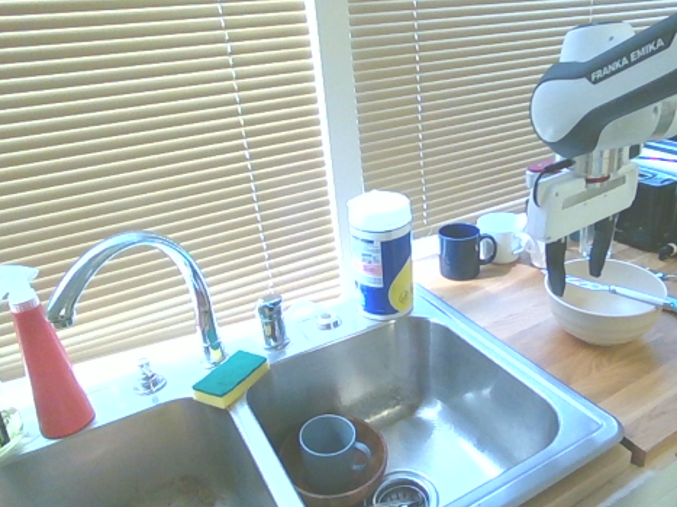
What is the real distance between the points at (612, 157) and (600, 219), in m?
0.123
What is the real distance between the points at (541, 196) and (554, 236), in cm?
6.9
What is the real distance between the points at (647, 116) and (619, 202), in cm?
22.3
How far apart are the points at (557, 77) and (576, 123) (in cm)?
5.3
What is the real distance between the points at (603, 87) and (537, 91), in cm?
8.8
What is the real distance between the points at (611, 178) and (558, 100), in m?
0.238
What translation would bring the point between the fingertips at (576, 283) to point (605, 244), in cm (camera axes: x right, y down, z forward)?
4.0, -5.6, -0.4
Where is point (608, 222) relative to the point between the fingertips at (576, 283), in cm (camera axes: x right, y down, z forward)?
4.0, -8.6, -1.6
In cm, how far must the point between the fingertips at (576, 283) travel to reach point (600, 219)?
9.7
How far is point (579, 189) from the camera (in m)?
0.732
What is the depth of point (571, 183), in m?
0.719
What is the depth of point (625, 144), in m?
0.616
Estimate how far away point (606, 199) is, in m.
0.775
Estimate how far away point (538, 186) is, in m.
0.705
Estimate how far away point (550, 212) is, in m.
0.710
